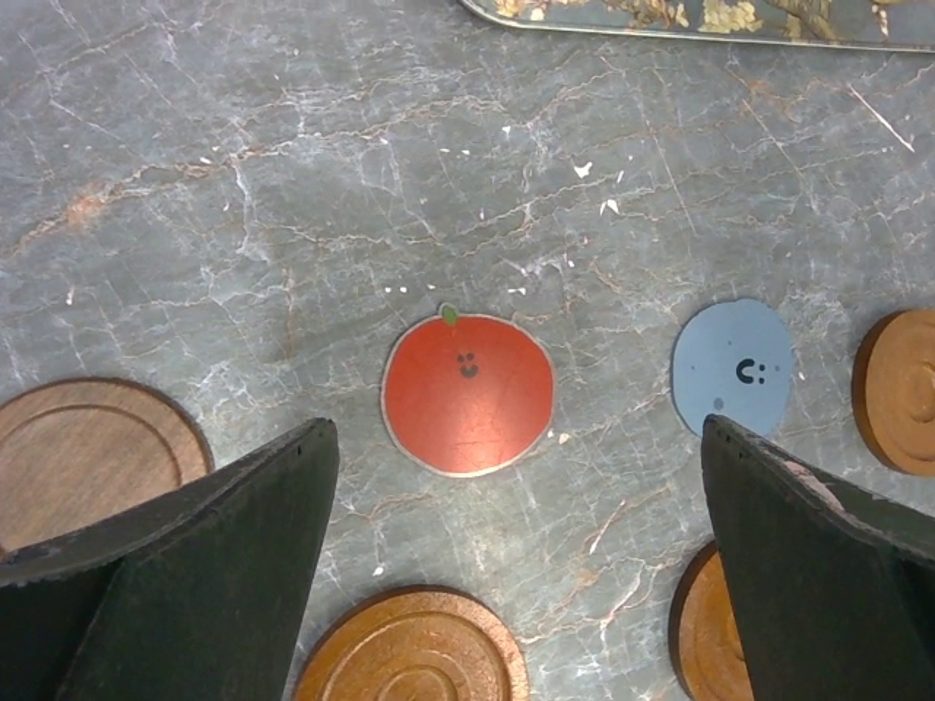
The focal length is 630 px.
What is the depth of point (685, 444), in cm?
35.4
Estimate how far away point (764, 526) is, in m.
0.11
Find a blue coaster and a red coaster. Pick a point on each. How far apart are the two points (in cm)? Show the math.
Blue coaster: pixel (731, 373), depth: about 36.4 cm
Red coaster: pixel (469, 371), depth: about 31.2 cm
Gap in the image plane: about 14.6 cm
Depth gap = 36.4 - 31.2 = 5.2 cm
Distance = sqrt(gap in the image plane^2 + depth gap^2) = sqrt(14.6^2 + 5.2^2) = 15.5 cm
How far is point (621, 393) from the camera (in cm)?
34.1
